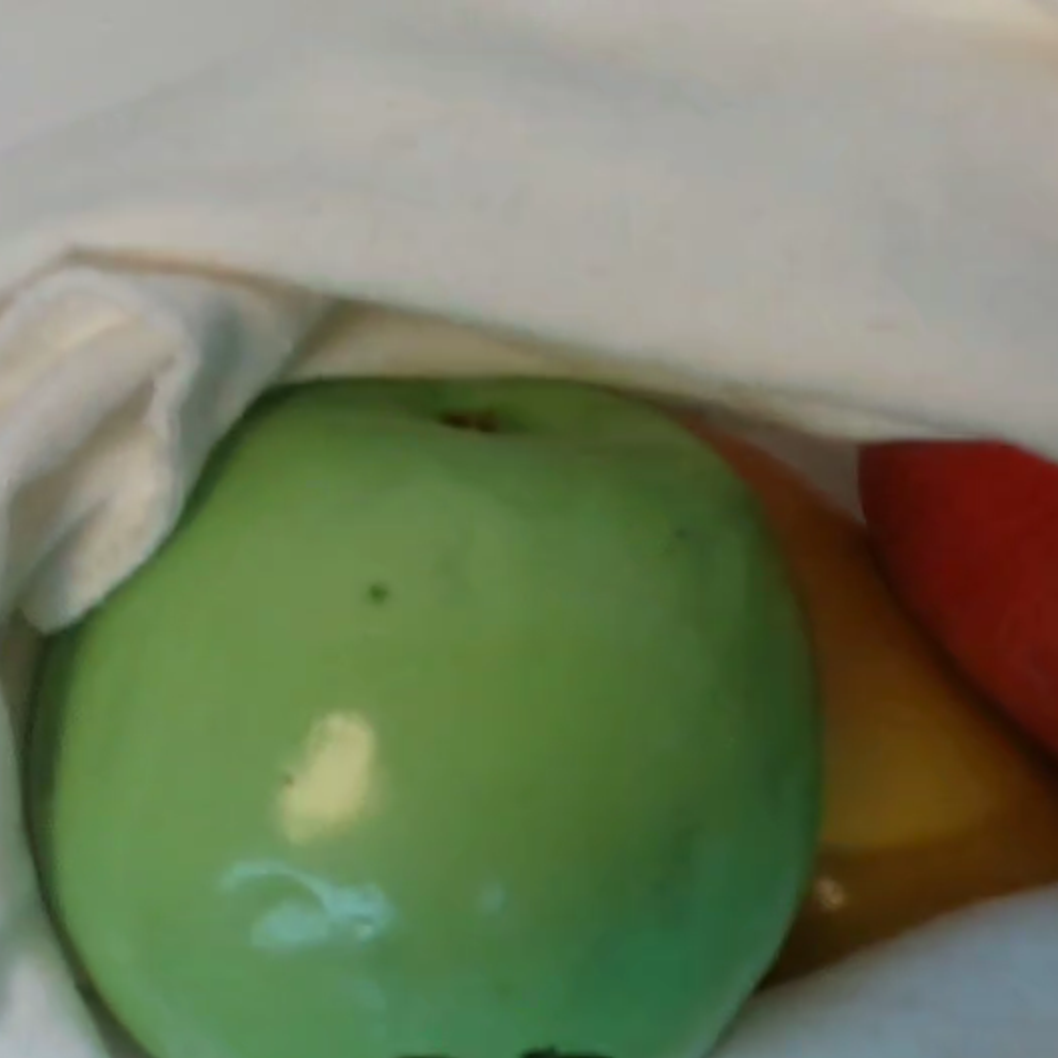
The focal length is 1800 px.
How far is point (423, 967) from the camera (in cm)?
15.8
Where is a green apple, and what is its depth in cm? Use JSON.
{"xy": [427, 787], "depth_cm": 15.6}
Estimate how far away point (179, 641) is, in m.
0.17
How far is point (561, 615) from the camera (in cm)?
15.9
